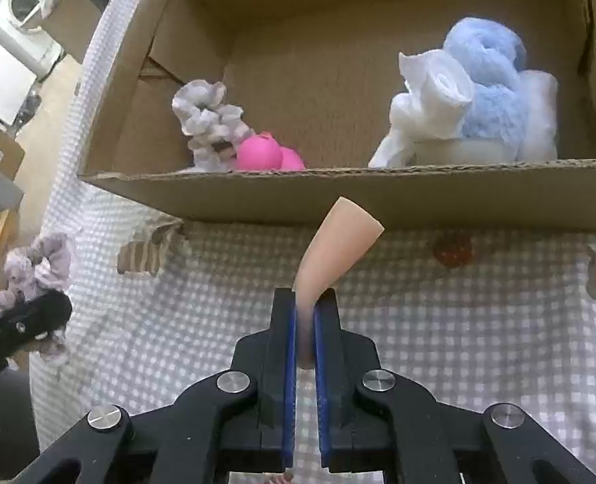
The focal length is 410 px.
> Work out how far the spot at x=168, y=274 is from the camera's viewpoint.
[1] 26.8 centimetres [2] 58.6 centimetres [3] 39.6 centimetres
[1]
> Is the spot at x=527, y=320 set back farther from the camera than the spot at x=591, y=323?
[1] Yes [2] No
[1]
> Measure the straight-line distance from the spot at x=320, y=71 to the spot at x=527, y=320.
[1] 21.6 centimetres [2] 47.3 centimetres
[1]
